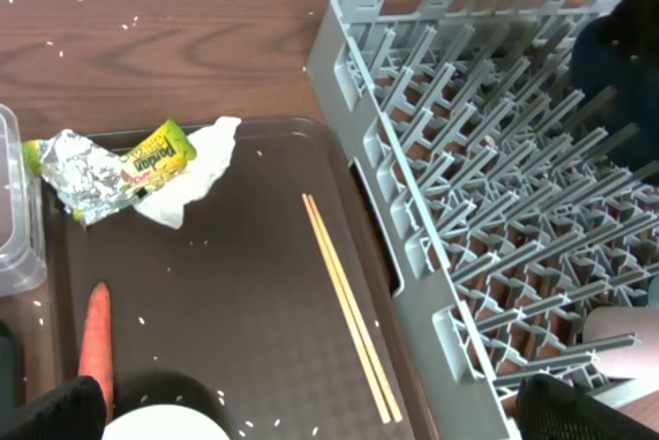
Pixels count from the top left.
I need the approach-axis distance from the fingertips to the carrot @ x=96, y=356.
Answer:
~7.9 in.
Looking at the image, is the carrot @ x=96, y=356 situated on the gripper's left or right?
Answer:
Left.
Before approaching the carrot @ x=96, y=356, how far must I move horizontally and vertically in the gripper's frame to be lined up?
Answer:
6.8 in left, 6.4 in down.
